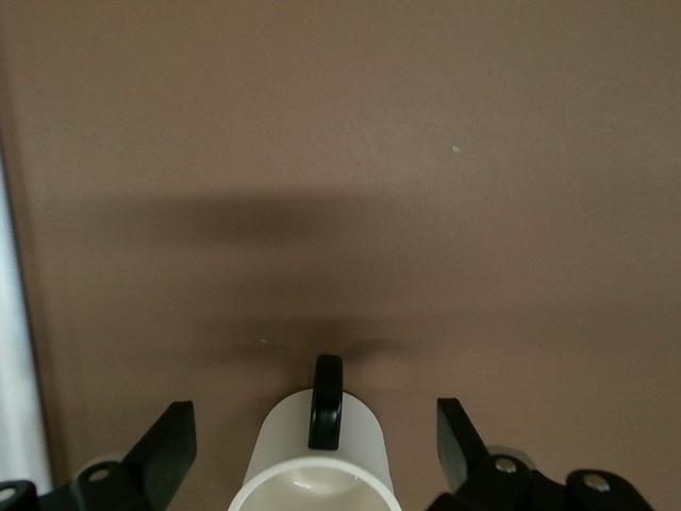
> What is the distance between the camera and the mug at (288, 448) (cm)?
Approximately 22.3 centimeters.
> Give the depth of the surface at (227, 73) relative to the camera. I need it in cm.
24.8 centimeters or so.
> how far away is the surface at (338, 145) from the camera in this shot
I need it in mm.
Approximately 256 millimeters.
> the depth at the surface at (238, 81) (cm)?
Its depth is about 24.9 centimeters.
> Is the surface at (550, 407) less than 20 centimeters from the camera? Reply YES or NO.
NO
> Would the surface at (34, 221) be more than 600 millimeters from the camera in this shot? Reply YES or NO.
NO
